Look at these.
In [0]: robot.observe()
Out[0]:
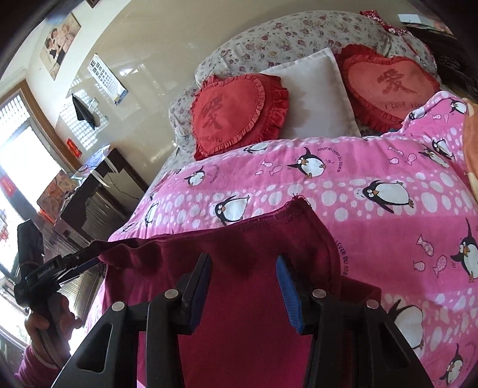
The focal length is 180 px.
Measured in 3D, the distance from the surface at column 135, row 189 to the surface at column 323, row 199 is 198.2 cm.
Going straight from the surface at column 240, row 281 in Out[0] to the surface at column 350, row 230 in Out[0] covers 11.0 cm.
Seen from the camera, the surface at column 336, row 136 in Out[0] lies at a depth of 45.6 cm.
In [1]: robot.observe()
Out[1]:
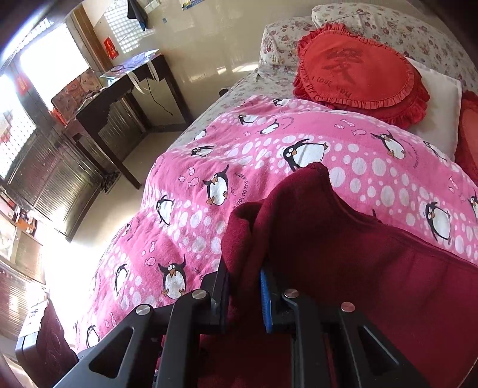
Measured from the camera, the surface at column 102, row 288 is 24.3 cm away.
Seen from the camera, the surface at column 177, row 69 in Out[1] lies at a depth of 108.0 cm.
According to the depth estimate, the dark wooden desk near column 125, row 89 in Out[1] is 88.4 cm from the camera.
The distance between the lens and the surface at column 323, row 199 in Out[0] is 17.6 cm.
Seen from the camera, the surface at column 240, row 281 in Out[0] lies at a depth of 15.7 cm.
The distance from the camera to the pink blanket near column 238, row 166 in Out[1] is 24.2 cm.
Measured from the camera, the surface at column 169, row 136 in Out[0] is 125.7 cm away.
